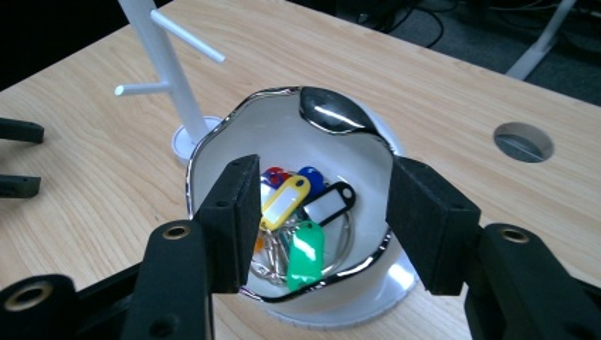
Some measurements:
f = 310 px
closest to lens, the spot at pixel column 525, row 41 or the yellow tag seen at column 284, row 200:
The yellow tag seen at column 284, row 200.
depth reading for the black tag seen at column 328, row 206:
21 cm.
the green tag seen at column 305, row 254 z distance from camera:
19 cm.
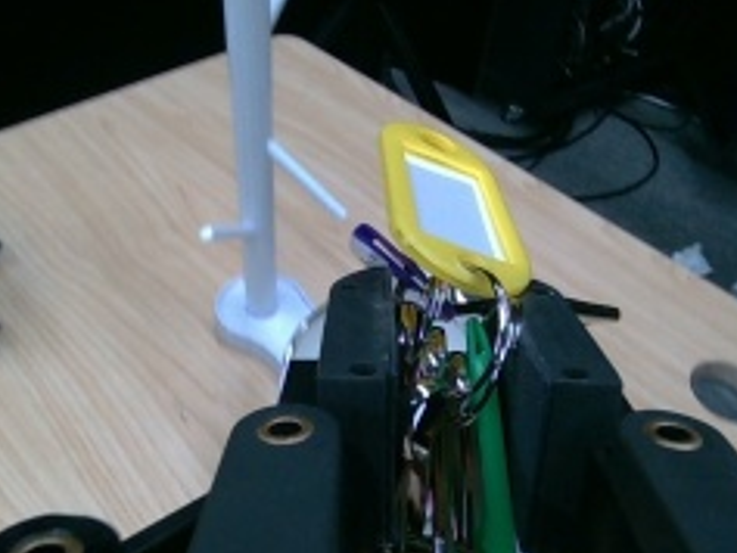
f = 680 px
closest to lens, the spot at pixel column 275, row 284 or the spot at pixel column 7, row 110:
The spot at pixel column 275, row 284.
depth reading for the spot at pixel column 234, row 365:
42 cm.
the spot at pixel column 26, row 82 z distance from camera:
106 cm.
